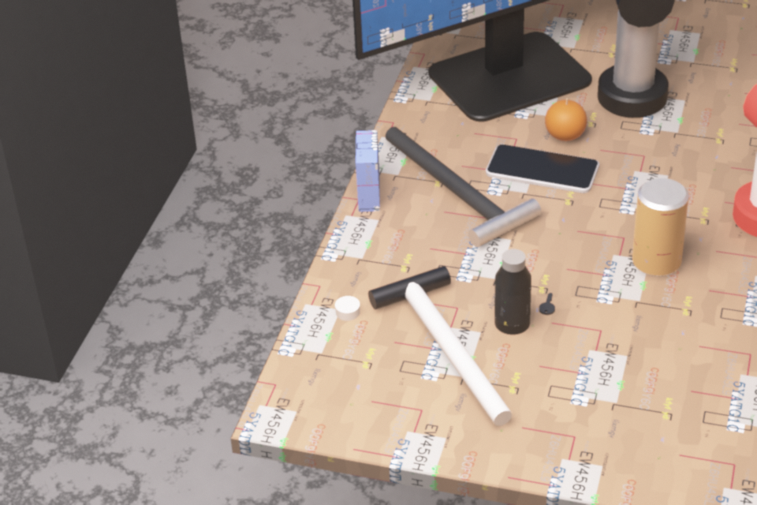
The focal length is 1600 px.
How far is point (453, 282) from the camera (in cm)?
215.8
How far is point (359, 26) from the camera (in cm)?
231.6
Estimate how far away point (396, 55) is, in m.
4.196
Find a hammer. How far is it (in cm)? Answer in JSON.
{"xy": [442, 334], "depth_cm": 204.7}
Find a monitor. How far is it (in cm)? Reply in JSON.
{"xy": [482, 72], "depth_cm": 251.4}
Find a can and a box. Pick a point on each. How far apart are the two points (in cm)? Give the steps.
Can: pixel (660, 226), depth ≈ 209.0 cm
Box: pixel (367, 171), depth ≈ 223.1 cm
Gap across the image ≈ 39.1 cm
Depth gap = 223.1 - 209.0 = 14.1 cm
Total distance = sqrt(gap across the image^2 + depth gap^2) = sqrt(39.1^2 + 14.1^2) = 41.6 cm
